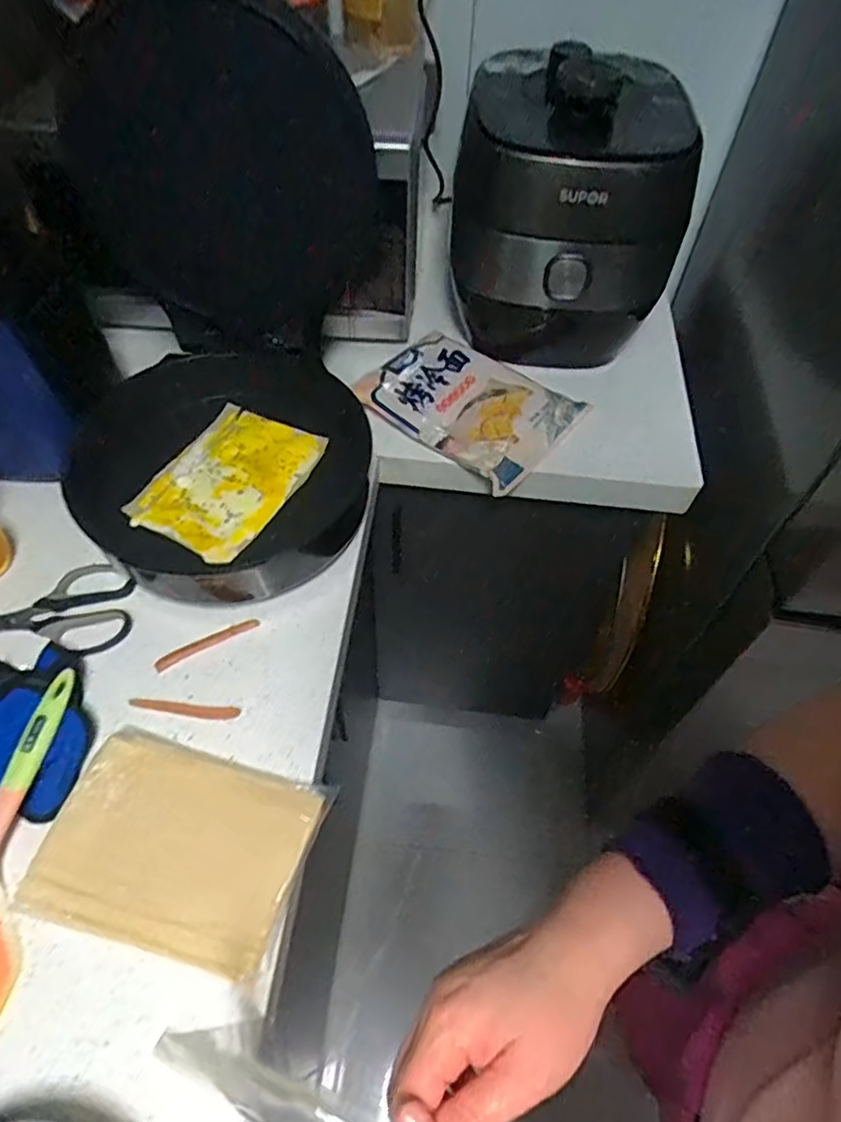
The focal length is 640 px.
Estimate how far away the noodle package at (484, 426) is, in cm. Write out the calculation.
Endpoints: (396, 354), (546, 457)
Physical span ≈ 22.7 cm
Span in pixels = √((546 − 396)² + (457 − 354)²) = 182 px
Distance = focal length × physical span / span in pixels = 640 × 22.7 / 182 = 79.8 cm
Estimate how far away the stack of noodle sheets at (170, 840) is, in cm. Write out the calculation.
Endpoints: (55, 820), (288, 896)
Physical span ≈ 19.3 cm
Span in pixels = √((288 − 55)² + (896 − 820)²) = 245 px
Distance = focal length × physical span / span in pixels = 640 × 19.3 / 245 = 50.4 cm
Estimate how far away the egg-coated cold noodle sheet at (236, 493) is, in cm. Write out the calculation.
Endpoints: (122, 511), (328, 440)
Physical span ≈ 22.9 cm
Span in pixels = √((328 − 122)² + (511 − 440)²) = 218 px
Distance = focal length × physical span / span in pixels = 640 × 22.9 / 218 = 67.2 cm
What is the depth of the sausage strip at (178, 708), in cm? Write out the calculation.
Endpoints: (129, 705), (239, 715)
Physical span ≈ 9.9 cm
Span in pixels = √((239 − 129)² + (715 − 705)²) = 110 px
Distance = focal length × physical span / span in pixels = 640 × 9.9 / 110 = 57.6 cm
